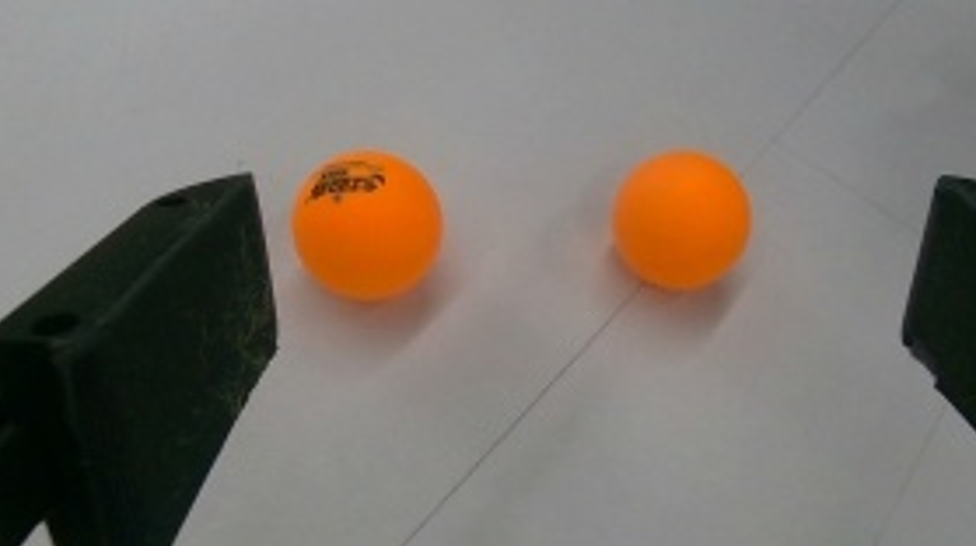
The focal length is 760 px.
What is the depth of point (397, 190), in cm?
19.1
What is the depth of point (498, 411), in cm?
20.2
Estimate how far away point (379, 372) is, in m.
0.203
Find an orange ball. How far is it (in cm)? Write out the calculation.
Location: (365, 218)
Edges: (292, 225), (442, 225)
Apparent span = 442 - 292 = 150 px
Physical span ~ 3.8 cm
Depth = focal length * physical span / apparent span = 760 * 3.8 / 150 = 19.3 cm
